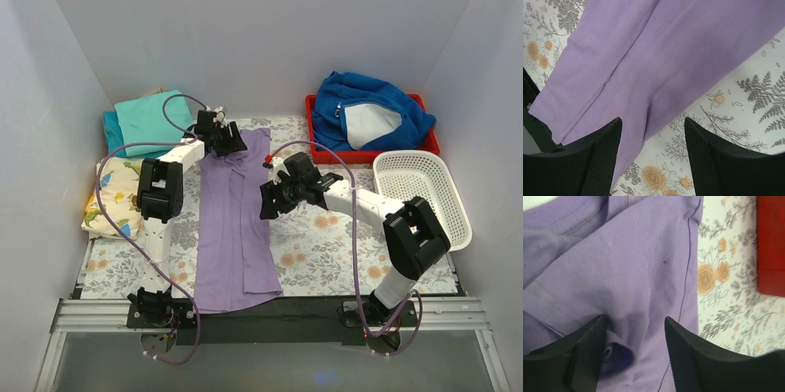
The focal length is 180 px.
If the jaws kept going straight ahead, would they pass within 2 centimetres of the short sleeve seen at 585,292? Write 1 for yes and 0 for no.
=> 0
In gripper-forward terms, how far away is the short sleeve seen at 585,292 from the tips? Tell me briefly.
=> That'd be 0.8 centimetres.
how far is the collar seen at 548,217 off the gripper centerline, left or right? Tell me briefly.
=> It's 6.4 centimetres to the left.
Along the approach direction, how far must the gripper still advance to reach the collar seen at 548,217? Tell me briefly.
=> Something like 4.9 centimetres.
